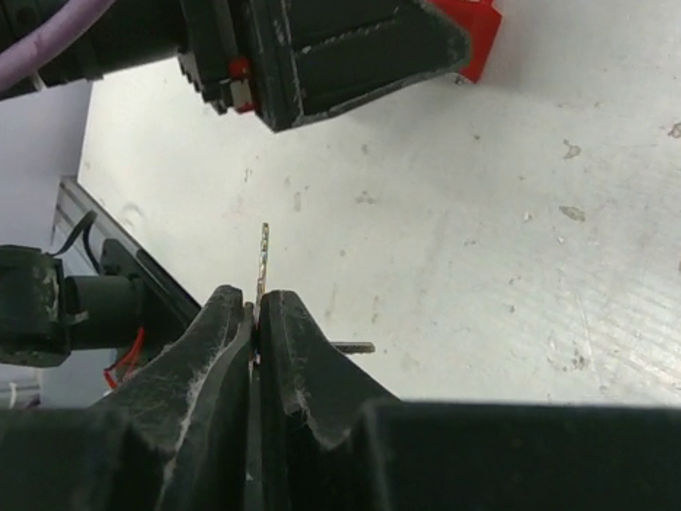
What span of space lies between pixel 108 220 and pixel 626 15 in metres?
0.52

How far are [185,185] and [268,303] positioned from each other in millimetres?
390

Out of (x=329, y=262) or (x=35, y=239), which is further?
(x=35, y=239)

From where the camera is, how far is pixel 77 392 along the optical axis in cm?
62.3

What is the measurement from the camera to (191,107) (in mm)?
491

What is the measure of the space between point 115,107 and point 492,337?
1.616 feet

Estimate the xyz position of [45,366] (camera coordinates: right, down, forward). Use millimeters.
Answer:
(-233, 88, 479)

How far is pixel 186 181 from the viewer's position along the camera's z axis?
493mm

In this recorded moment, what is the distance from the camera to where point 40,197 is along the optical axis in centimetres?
73.4

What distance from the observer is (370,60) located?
21.9 centimetres

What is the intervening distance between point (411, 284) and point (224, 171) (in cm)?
19.5

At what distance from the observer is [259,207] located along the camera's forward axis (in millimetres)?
412

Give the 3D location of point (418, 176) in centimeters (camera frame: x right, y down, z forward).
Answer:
(3.6, -3.8, 30.6)

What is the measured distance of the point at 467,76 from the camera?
0.916 feet

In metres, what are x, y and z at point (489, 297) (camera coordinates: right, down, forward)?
(0.062, 0.017, 0.275)

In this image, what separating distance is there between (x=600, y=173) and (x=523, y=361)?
0.08 meters

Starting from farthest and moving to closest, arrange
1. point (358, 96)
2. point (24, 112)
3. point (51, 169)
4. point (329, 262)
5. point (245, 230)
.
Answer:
point (51, 169)
point (24, 112)
point (245, 230)
point (329, 262)
point (358, 96)

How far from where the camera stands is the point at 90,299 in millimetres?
494

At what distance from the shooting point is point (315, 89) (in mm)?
213

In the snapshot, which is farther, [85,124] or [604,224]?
[85,124]

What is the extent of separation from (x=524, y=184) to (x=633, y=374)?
8.1cm

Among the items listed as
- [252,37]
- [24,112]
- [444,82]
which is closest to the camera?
[252,37]

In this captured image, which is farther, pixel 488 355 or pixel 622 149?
pixel 488 355
